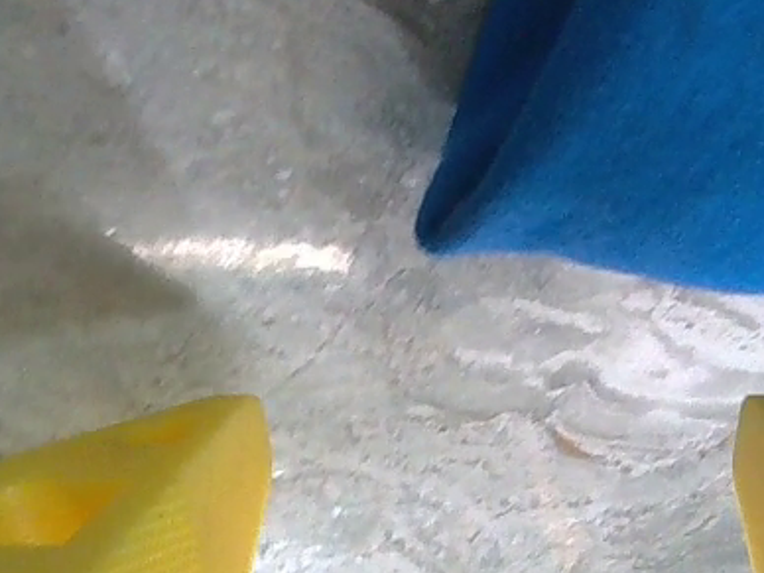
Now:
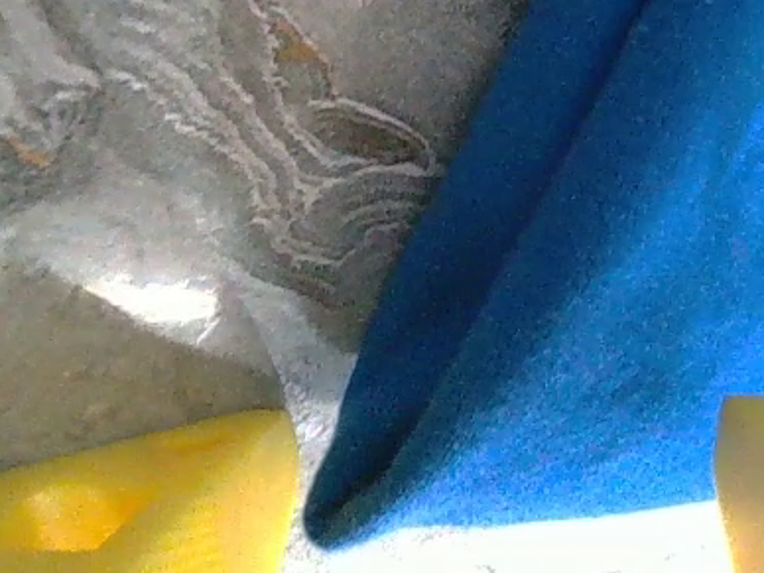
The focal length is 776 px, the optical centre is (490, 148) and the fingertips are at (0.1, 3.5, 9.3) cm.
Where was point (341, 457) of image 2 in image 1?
[440, 189]
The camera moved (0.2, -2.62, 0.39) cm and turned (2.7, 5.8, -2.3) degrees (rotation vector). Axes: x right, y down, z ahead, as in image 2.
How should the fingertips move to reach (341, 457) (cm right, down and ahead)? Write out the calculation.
In image 1: (440, 189)
Lens distortion: small
With the camera's turn undone = (440, 189) rotated by (-2.7, -5.8, 2.3) degrees = (358, 223)
Shift in y = 223 - 457 = -234 px
Pixels from centre = 223 - 148 = 75 px
Depth = (focal length * move down - pixels from centre * move ahead) / shift = (776 * (-2.62) - 75 * 0.39) / (-234) = (-2033.12 - 29.25) / (-234) = -2062.37 / (-234) = 8.8 cm
Right of the camera = (x - centre x) * depth / focal length = (341 - 490) * 8.8 / 776 = -1.7 cm
Down from the camera = (y - centre y) * depth / focal length = (457 - 148) * 8.8 / 776 = 3.5 cm
From the fingertips = (right, down, depth) - fingertips = (-1.7, 3.5, 8.8) - (0.1, 3.5, 9.3) = (-1.8, 0.0, -0.5) cm
Between the fingers? yes
